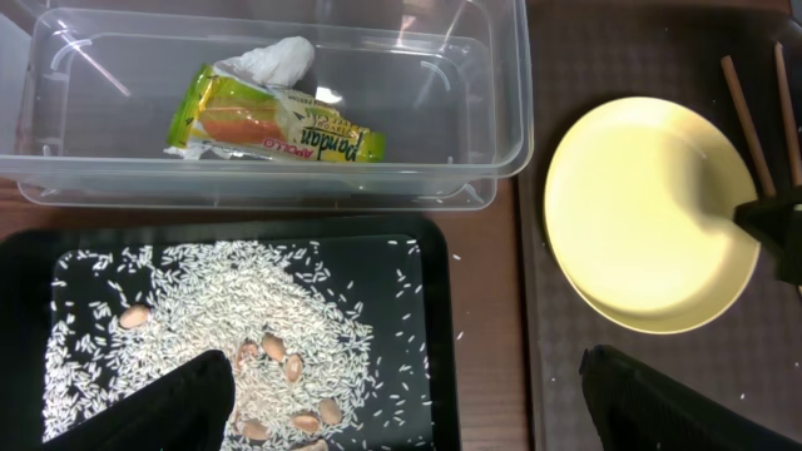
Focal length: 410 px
> Please say whether the yellow plate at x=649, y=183 lies to the right of the robot's hand.
Yes.
> From the fingertips, how far forward (along the gripper axis) is the yellow plate? A rough figure will do. Use a full sentence.
Ignoring sideways offset, the yellow plate is ahead of the fingertips along the gripper's axis by 25 centimeters.
